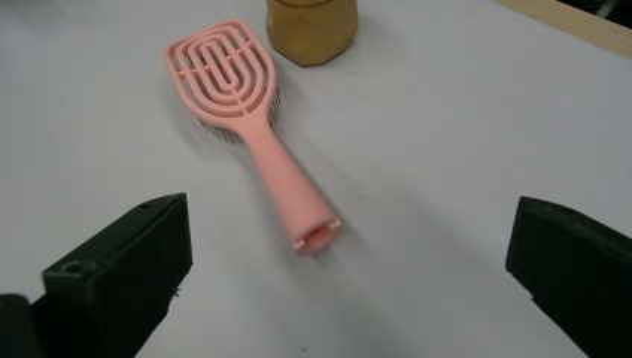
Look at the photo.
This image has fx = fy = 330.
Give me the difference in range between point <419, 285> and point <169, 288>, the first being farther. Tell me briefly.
Seen from the camera, point <419, 285> lies further off than point <169, 288> by about 11.5 centimetres.
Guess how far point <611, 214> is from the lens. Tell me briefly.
The z-distance from the camera to point <611, 214> is 21.5 centimetres.
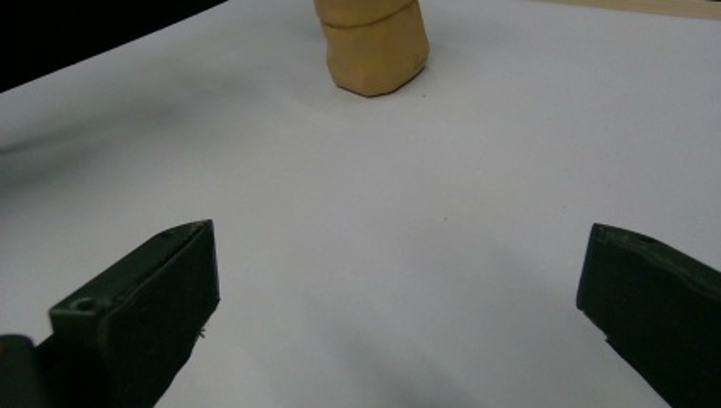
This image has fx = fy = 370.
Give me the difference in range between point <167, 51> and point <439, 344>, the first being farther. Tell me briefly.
Seen from the camera, point <167, 51> lies further off than point <439, 344> by about 31.1 centimetres.
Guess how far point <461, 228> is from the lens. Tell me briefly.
The z-distance from the camera to point <461, 228> is 19.4 centimetres.
